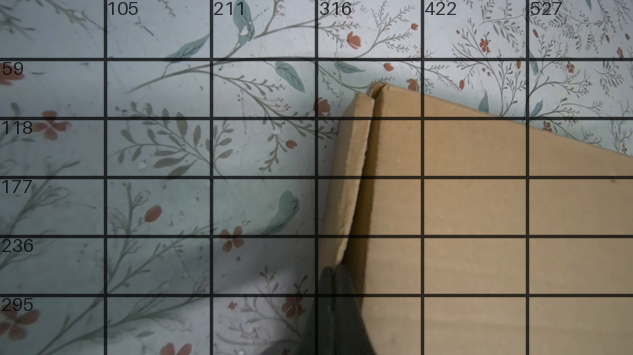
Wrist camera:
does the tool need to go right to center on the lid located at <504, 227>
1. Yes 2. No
1
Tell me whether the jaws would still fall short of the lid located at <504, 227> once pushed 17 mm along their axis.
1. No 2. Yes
2
